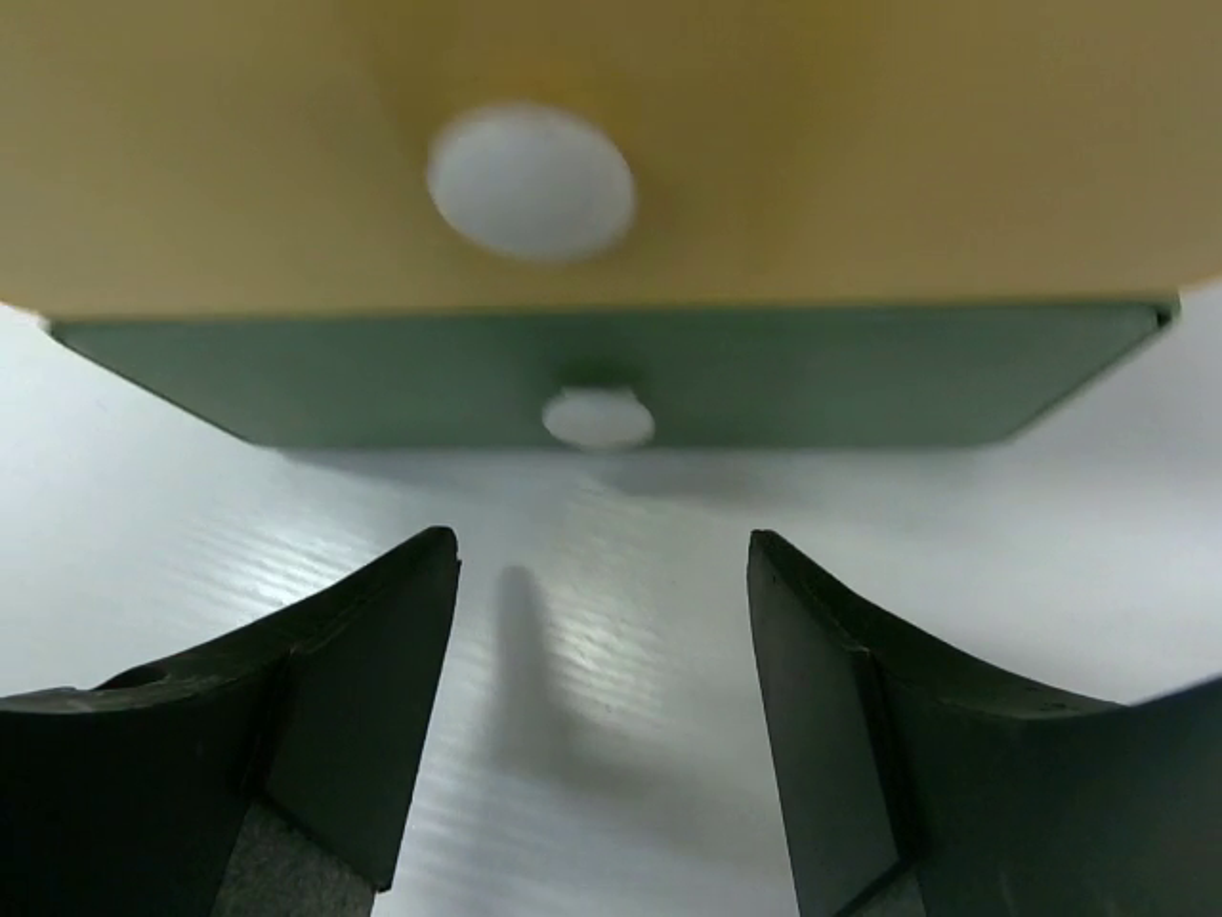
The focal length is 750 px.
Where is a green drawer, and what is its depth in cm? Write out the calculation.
Location: (850, 373)
Edges: (150, 389), (1099, 372)
Size in pixels = √((1099 - 150)² + (389 - 372)²) = 949 px
Real size ≈ 18.2 cm
Distance = focal length × real size / size in pixels = 750 × 18.2 / 949 = 14.4 cm
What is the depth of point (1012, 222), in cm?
9.2
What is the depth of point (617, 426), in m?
0.15
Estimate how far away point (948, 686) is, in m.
0.07
